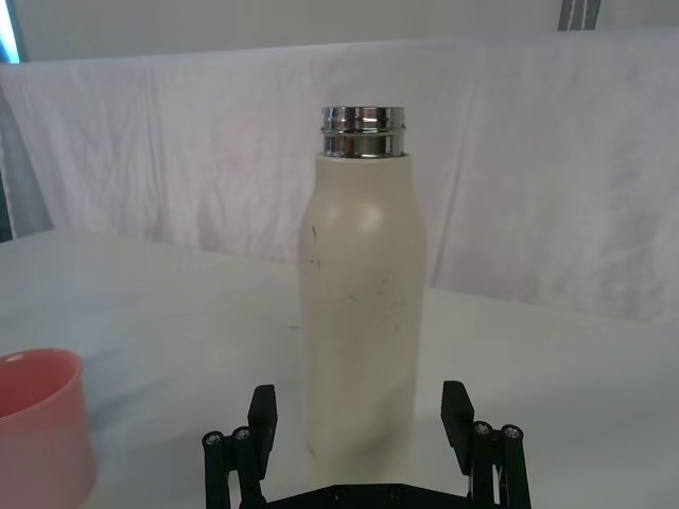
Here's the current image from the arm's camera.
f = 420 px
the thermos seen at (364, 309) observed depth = 19.3cm
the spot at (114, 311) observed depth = 48.3cm
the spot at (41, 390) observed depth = 24.9cm
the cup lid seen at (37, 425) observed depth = 20.8cm
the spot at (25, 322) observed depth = 45.3cm
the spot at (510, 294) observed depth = 56.7cm
